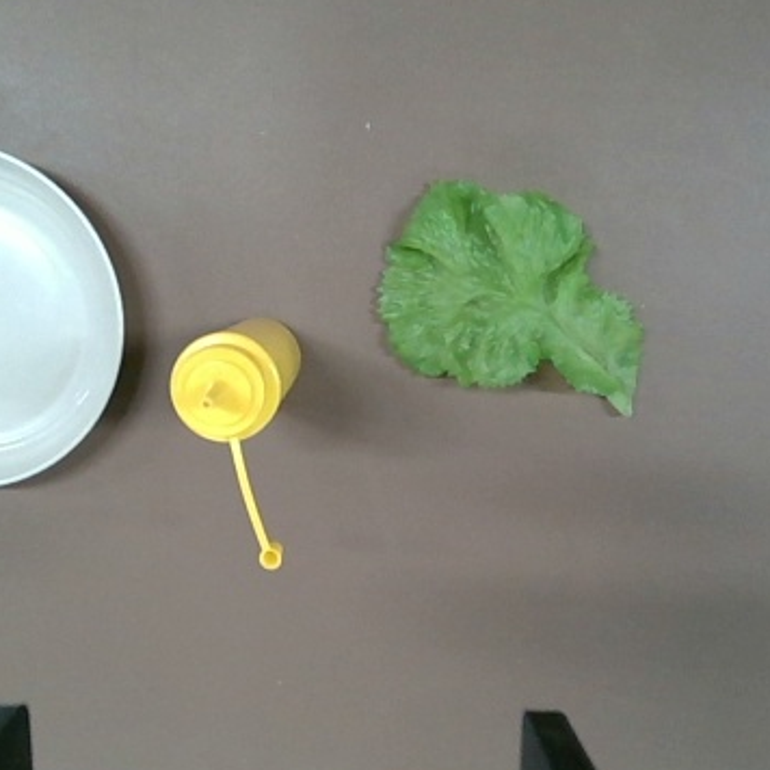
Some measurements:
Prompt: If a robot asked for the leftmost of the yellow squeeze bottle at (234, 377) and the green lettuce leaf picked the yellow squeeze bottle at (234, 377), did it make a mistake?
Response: No.

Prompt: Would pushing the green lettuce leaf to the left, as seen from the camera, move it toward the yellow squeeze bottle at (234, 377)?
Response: Yes.

